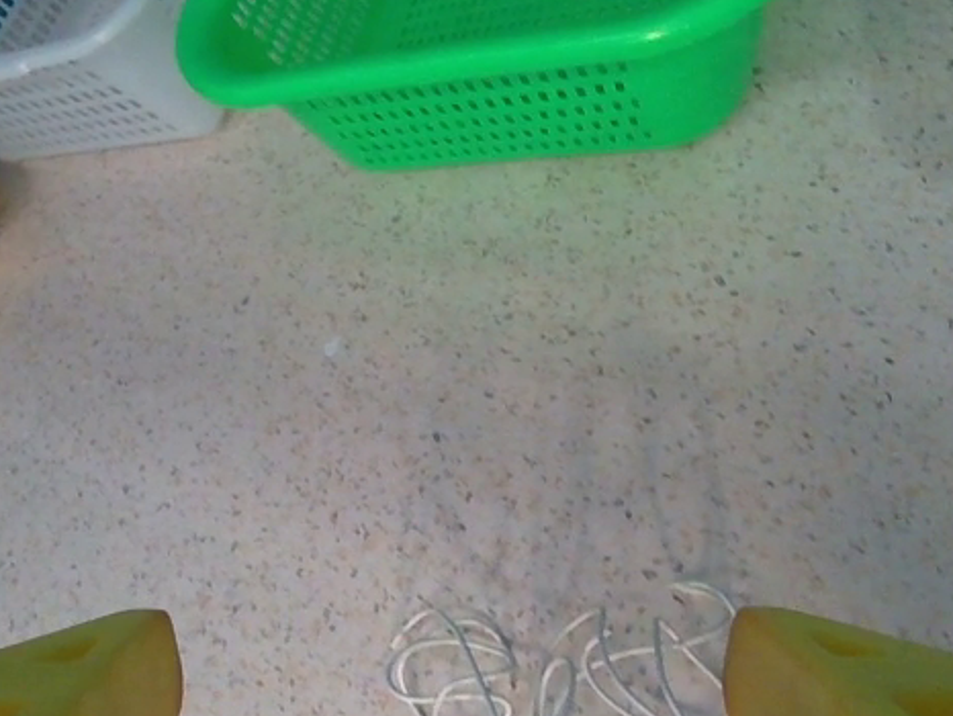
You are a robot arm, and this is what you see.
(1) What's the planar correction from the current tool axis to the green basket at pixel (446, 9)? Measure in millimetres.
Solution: 1 to the right, then 48 up
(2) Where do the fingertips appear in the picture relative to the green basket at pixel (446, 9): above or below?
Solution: Below
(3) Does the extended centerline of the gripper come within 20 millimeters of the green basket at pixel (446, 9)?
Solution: No
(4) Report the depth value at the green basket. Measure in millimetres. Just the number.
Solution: 433
